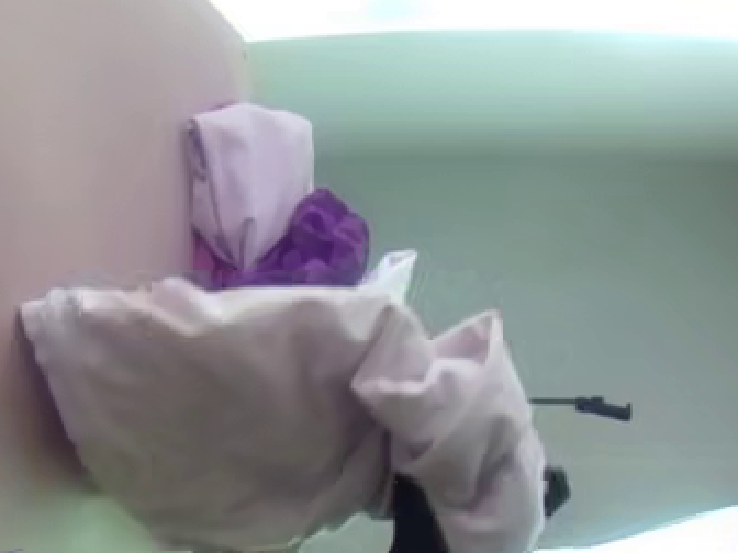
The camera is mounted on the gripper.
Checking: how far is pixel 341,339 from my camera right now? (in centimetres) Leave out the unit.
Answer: 37.2
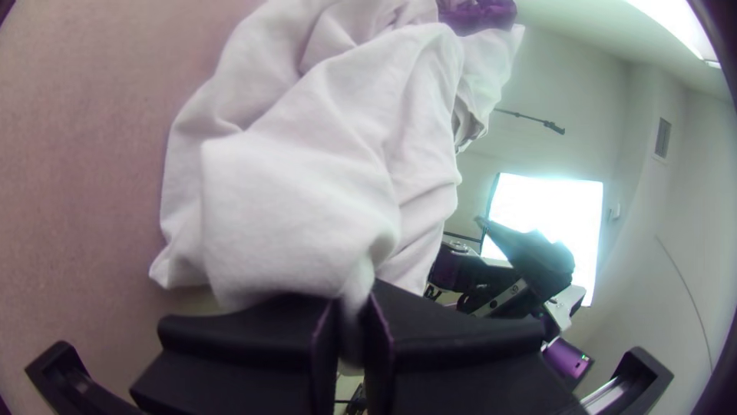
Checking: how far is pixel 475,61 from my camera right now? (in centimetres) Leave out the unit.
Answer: 24.5
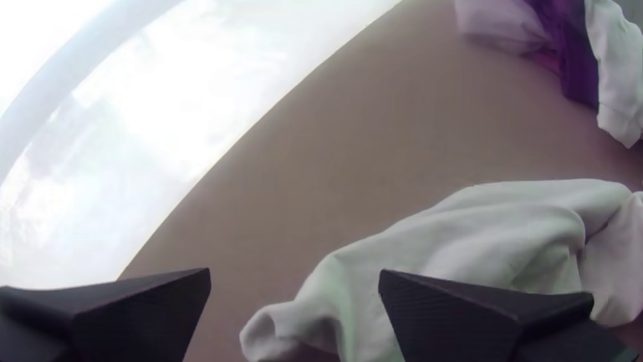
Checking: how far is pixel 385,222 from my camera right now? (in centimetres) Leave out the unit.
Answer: 21.8
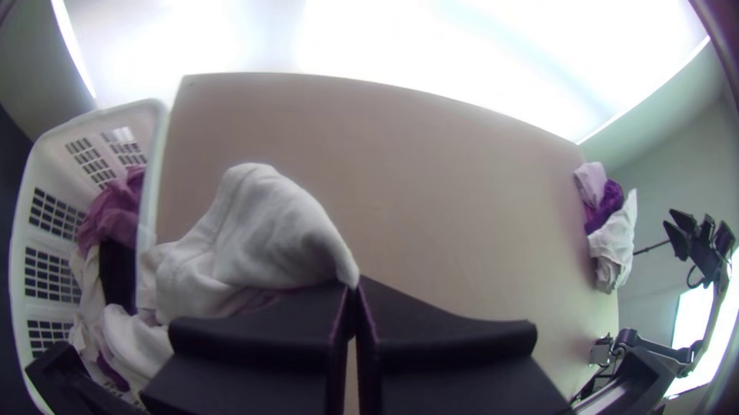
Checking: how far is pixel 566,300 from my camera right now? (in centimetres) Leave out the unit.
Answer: 43.0
